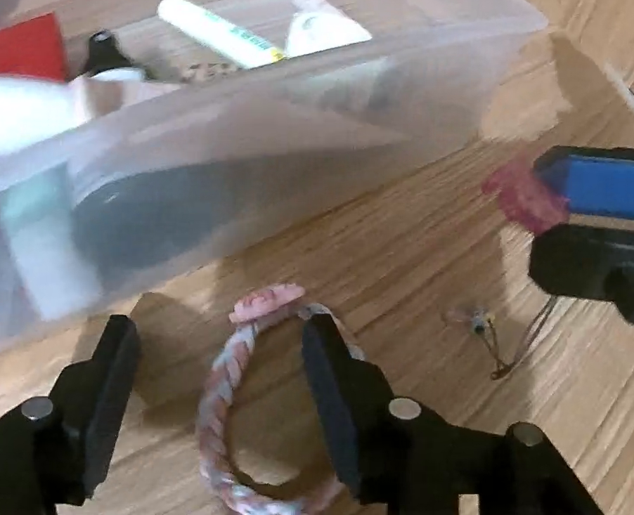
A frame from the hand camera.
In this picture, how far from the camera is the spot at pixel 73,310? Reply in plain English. It's 114 mm away.
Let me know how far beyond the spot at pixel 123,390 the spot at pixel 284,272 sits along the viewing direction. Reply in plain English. by 45 mm
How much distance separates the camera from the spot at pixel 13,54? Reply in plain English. It's 129 mm away.
